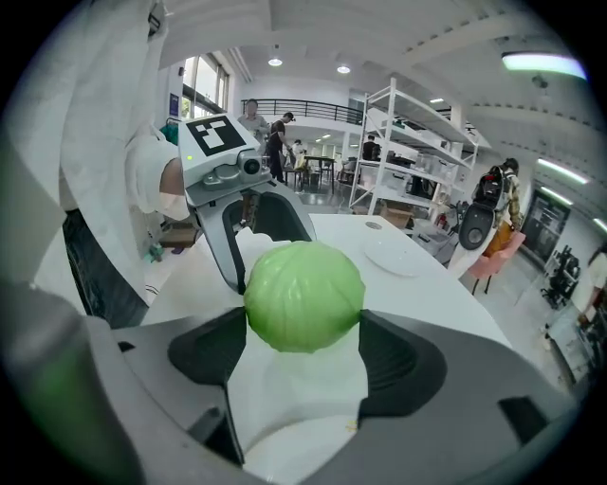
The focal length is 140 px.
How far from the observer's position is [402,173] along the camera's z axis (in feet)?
4.74

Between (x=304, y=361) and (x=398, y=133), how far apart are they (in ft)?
6.87

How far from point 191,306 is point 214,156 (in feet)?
0.66

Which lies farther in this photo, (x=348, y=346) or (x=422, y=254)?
(x=422, y=254)

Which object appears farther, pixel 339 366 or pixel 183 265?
pixel 183 265

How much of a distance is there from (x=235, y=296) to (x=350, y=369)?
17.8cm

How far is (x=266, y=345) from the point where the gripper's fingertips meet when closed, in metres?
0.08

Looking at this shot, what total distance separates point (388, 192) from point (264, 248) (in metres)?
1.86

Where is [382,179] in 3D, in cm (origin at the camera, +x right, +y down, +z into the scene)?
(96.7, -74.0, 151.7)

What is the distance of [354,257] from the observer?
0.30 m

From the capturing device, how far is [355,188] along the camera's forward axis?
2.10m

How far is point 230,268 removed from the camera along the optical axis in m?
0.12

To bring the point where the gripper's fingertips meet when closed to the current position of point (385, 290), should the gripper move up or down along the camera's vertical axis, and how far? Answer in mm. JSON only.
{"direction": "down", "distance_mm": 32}

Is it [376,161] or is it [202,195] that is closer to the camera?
[202,195]

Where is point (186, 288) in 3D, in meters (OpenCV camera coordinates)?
(-0.191, 0.079, 0.193)

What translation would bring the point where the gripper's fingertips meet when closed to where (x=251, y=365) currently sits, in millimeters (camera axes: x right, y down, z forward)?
(-46, 79, 13)

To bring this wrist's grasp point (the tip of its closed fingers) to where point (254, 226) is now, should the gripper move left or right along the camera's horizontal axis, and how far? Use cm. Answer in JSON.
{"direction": "left", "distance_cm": 6.3}

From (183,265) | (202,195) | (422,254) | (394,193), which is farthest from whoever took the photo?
(394,193)

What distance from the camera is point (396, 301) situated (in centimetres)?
19.8

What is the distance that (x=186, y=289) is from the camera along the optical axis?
0.19 metres

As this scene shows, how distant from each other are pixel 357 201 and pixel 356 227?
5.886 feet

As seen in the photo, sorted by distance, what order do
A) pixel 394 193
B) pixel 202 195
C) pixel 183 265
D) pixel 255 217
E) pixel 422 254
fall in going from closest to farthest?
pixel 202 195 < pixel 255 217 < pixel 183 265 < pixel 422 254 < pixel 394 193

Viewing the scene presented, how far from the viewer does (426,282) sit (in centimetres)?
23.1

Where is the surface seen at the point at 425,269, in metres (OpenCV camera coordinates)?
(0.280, 0.065, 0.265)

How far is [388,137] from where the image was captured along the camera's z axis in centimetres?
120.9

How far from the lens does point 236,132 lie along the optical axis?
0.435 ft

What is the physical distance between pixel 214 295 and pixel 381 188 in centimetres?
192.6
